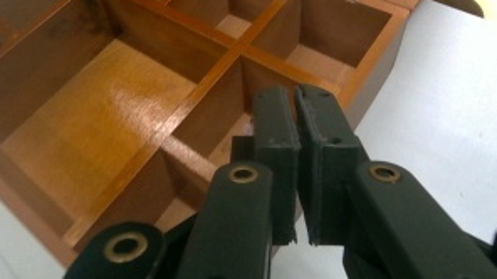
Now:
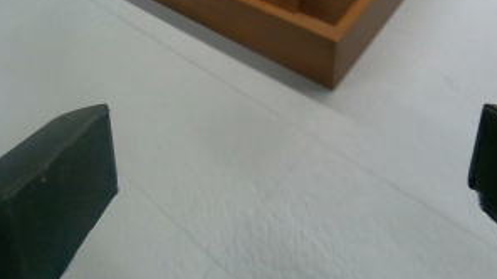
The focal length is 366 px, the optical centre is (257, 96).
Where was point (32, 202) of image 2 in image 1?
on the gripper
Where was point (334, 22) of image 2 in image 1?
hidden
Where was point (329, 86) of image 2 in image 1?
out of view
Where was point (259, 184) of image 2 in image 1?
out of view
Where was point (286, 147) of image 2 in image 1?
out of view
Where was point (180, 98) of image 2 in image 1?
out of view
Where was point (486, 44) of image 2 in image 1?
hidden
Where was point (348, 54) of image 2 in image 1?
out of view
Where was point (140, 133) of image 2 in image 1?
out of view
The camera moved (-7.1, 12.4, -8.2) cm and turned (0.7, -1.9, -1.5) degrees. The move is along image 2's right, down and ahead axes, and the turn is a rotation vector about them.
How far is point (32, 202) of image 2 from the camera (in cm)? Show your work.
Same point in image 1: it moves with the camera, so can't triangulate
Depth by eye ≈ 6.0 cm
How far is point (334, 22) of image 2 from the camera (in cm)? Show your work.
Same point in image 1: hidden, so can't triangulate
Depth by eye ≈ 27.4 cm
